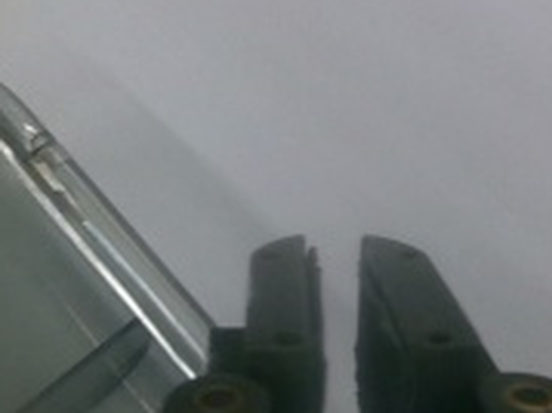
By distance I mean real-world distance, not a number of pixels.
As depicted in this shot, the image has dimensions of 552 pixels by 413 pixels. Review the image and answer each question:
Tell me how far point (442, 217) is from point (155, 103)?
0.08 m

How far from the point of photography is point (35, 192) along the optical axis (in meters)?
0.17

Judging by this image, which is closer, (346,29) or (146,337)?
(146,337)

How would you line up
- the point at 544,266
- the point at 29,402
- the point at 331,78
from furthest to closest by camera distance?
the point at 331,78 → the point at 544,266 → the point at 29,402

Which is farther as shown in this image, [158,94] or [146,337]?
[158,94]

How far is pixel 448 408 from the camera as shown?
75mm

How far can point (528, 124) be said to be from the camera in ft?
0.60

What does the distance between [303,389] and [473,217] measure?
4.25 inches

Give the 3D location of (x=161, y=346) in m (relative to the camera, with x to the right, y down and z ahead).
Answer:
(-0.026, 0.032, 0.152)

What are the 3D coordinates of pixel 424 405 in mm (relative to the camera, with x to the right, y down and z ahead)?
(17, 23, 75)

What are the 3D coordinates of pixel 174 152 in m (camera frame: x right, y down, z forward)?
(-0.026, -0.014, 0.176)

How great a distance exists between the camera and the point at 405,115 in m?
0.18

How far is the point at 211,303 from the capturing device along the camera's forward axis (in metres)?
0.16

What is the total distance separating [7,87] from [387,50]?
105 millimetres

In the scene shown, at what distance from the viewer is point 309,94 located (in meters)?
0.19

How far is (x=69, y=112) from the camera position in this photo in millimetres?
180

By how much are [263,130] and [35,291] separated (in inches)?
2.78

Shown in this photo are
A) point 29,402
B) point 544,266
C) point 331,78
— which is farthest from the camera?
point 331,78

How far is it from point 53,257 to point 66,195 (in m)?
0.02

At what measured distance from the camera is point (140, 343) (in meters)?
0.15

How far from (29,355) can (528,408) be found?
4.61 inches

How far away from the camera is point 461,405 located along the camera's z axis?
74mm

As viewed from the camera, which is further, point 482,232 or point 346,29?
point 346,29
